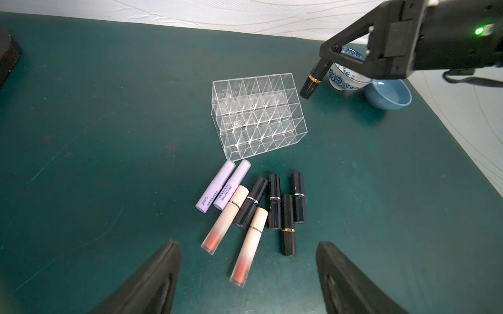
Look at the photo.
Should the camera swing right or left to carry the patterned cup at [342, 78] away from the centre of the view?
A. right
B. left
B. left
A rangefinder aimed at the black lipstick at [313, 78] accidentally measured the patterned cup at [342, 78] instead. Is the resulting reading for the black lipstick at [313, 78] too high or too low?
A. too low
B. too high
B. too high
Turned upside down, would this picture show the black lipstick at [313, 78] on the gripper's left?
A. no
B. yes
B. yes
